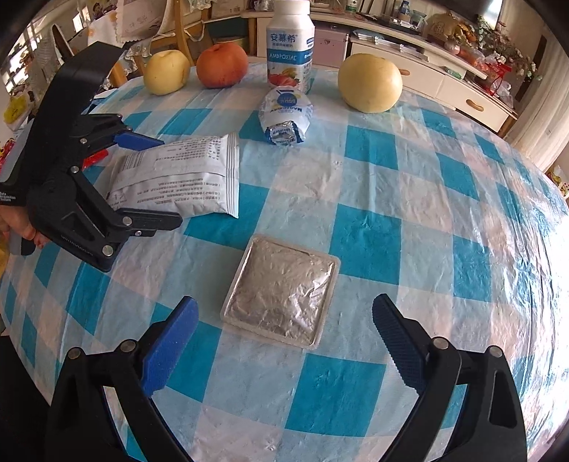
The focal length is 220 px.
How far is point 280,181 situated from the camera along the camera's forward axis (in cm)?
18.5

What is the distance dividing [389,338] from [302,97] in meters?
0.244

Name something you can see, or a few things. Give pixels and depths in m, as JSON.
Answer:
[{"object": "table", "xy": [412, 221], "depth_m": 0.166}, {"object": "crumpled wrapper", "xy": [285, 116], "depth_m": 0.194}, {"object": "foil sachet", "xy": [281, 290], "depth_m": 0.135}, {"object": "yoghurt bottle", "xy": [290, 44], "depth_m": 0.181}]

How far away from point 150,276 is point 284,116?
18.3cm

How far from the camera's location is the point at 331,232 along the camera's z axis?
16.3 centimetres

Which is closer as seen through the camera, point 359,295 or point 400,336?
point 400,336

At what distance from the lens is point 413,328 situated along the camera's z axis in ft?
0.244

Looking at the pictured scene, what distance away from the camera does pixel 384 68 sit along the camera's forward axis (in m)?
0.179

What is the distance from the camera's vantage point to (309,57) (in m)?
0.205

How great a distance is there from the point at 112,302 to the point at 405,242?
24.3cm

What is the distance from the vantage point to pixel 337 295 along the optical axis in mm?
142

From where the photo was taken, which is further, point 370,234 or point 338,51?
point 338,51

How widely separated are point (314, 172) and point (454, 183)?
0.518ft

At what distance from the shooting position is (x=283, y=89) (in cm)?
22.3

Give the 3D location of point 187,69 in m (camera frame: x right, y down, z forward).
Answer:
(-0.154, -0.258, 0.261)

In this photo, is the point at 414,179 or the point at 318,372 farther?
the point at 414,179

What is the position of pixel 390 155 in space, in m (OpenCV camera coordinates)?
(0.108, -0.078, 0.203)

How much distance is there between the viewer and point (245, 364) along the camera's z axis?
0.400ft
